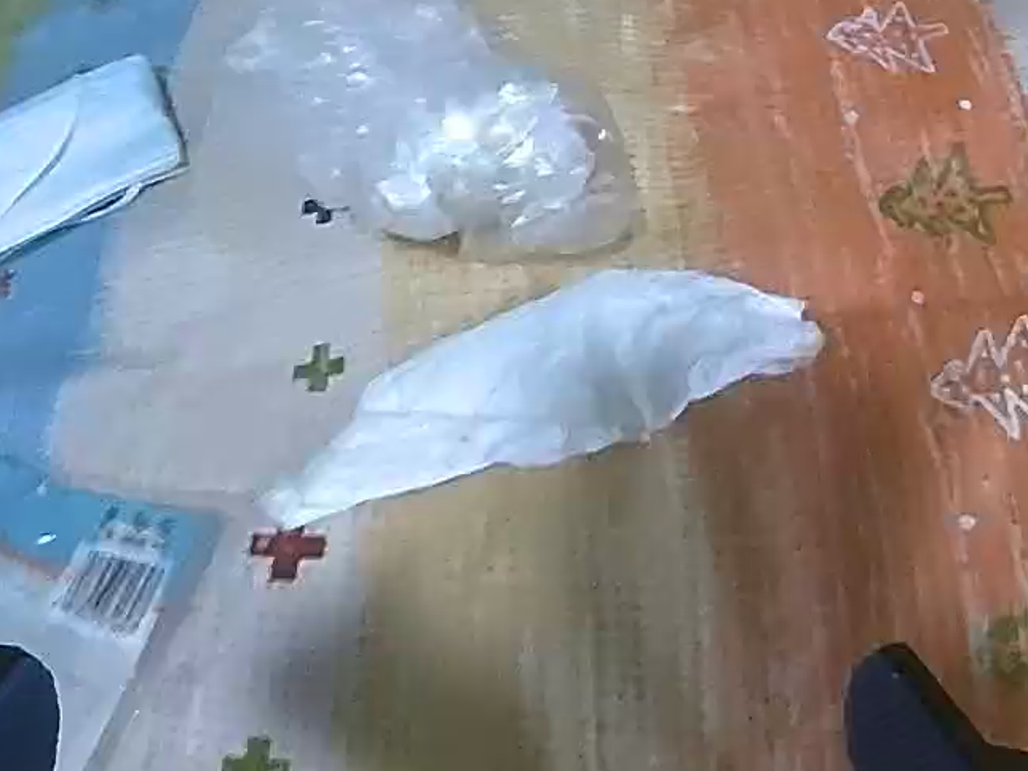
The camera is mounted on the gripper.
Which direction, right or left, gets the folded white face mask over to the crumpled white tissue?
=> right
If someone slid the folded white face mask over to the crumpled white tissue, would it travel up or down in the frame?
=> down
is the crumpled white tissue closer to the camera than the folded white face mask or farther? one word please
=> closer
